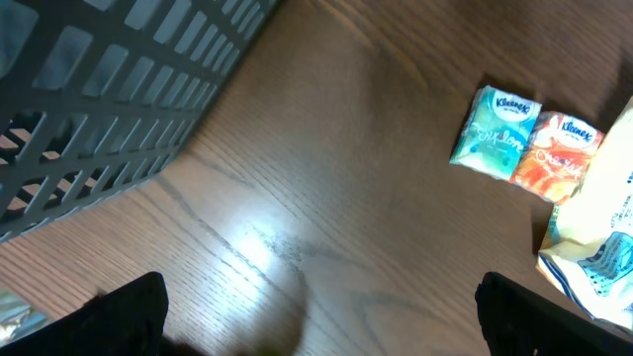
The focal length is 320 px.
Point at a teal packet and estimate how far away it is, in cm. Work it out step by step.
Position in the image: (504, 114)
Edges: (481, 171), (510, 94)
Span in pixels = sqrt((510 - 481)^2 + (171 - 94)^2) = 82 px
True span: about 7.2 cm
Distance = focal length * true span / span in pixels = 320 * 7.2 / 82 = 28.1 cm
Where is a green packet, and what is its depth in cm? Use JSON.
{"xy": [23, 320], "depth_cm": 35.5}
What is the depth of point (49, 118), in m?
0.135
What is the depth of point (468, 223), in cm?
32.5
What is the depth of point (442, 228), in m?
0.326
